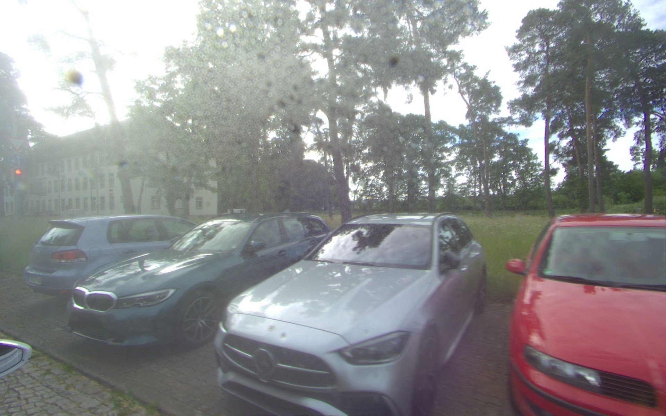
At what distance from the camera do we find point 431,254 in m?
3.29

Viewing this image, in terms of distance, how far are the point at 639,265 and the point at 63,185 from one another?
271ft

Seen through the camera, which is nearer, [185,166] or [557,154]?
[185,166]

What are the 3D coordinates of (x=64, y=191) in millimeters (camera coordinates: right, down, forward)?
(-51161, -4263, 64850)

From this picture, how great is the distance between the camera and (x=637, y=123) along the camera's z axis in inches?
1291

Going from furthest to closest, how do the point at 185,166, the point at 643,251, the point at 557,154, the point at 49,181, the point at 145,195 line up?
the point at 49,181 → the point at 145,195 → the point at 557,154 → the point at 185,166 → the point at 643,251

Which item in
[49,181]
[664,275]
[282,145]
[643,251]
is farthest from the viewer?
[49,181]

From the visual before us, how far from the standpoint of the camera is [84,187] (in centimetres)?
6072

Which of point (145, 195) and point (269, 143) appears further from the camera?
point (145, 195)

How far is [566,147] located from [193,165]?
46.0m

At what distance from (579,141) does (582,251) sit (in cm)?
4971

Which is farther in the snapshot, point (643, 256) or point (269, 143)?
point (269, 143)

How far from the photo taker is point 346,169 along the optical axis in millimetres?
13832

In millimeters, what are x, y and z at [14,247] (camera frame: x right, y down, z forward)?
(-8285, 824, 8839)

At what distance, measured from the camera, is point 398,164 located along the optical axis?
4855 cm

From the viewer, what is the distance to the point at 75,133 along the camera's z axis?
2255cm

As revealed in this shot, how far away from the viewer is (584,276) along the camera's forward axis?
12.0ft

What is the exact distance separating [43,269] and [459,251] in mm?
6299

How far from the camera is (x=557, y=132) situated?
44525mm

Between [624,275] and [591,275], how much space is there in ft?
2.80

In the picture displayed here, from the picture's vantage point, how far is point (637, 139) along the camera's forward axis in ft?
108

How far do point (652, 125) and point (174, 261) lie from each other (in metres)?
43.8

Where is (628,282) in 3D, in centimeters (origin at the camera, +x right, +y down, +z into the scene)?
(347, 76, 401)
